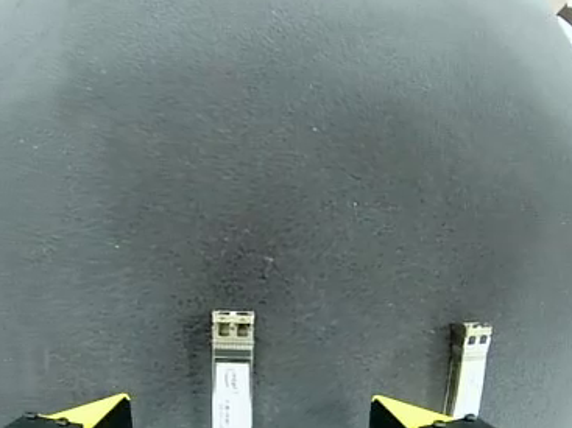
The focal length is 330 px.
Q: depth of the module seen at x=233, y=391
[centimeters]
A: 9.5cm
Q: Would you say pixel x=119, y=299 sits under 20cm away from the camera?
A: yes
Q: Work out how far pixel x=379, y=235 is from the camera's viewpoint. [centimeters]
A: 12.1cm
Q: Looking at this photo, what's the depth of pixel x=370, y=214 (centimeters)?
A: 12.3cm
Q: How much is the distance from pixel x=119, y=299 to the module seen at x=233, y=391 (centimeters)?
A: 5.3cm
